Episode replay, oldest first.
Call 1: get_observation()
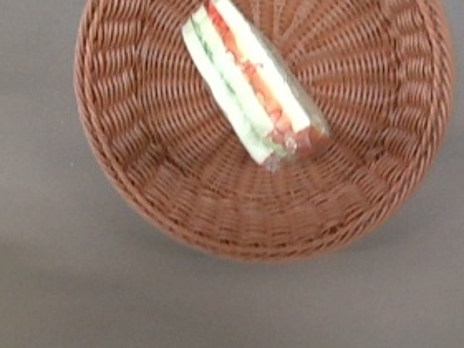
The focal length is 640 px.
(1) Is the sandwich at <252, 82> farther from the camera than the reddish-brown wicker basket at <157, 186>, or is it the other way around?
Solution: The reddish-brown wicker basket
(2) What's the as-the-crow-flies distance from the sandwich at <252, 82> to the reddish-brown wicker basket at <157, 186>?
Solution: 14.4 centimeters
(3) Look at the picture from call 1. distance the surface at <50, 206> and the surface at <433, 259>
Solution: 35.6 centimeters
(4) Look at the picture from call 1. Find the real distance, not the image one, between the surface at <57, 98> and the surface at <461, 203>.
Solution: 37.0 centimeters
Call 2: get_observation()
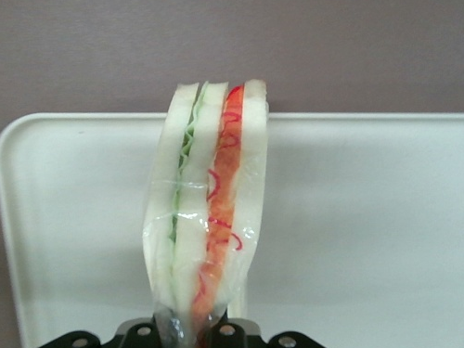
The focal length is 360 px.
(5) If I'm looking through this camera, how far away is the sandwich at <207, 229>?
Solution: 13.7 centimeters
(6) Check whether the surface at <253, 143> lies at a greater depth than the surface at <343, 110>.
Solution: No
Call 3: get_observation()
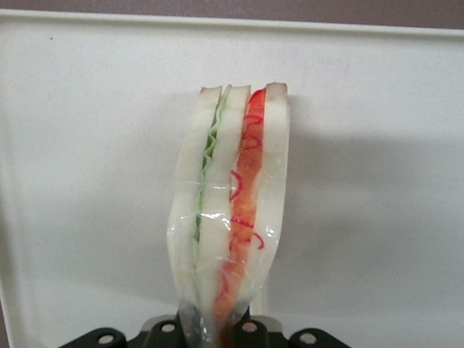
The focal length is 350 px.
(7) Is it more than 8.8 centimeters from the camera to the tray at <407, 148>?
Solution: Yes
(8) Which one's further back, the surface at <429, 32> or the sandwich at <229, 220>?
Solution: The surface at <429, 32>
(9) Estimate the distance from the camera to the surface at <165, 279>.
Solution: 25.6 centimeters
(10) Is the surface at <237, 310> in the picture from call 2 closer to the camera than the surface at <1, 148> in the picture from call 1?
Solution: Yes
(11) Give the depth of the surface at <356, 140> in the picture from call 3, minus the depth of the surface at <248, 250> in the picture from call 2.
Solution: 8.2 centimeters
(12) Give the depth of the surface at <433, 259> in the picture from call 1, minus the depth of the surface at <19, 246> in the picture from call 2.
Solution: 33.3 centimeters
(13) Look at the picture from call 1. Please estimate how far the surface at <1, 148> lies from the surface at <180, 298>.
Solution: 21.2 centimeters
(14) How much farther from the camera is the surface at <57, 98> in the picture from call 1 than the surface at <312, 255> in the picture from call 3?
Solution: 33.6 centimeters
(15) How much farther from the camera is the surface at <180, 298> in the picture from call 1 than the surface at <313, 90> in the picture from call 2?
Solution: 37.1 centimeters
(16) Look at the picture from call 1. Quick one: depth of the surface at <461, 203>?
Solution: 56.4 centimeters
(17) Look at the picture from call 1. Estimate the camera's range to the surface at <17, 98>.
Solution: 58.2 centimeters
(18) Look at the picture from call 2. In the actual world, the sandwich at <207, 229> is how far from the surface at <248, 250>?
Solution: 1.8 centimeters
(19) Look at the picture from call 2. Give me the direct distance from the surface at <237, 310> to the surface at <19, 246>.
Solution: 18.5 centimeters
